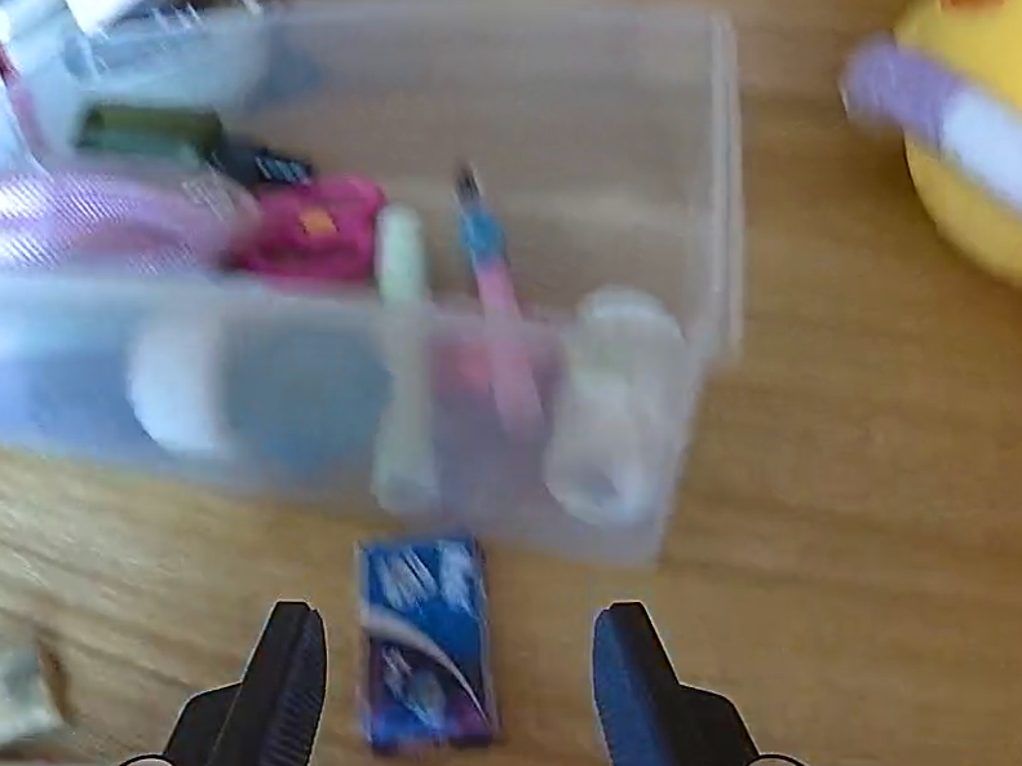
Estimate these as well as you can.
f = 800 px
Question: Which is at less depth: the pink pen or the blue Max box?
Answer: the pink pen

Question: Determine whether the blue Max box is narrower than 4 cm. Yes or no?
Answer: yes

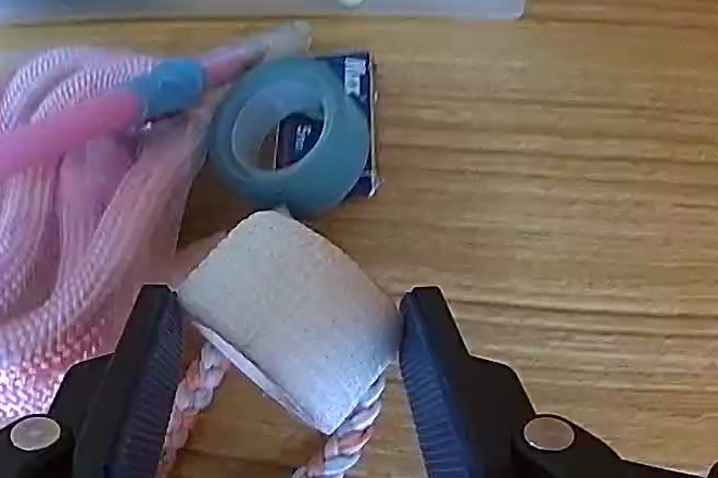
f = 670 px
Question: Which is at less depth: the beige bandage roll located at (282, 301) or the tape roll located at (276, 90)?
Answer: the beige bandage roll

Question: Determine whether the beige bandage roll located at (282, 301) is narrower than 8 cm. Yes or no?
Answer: yes

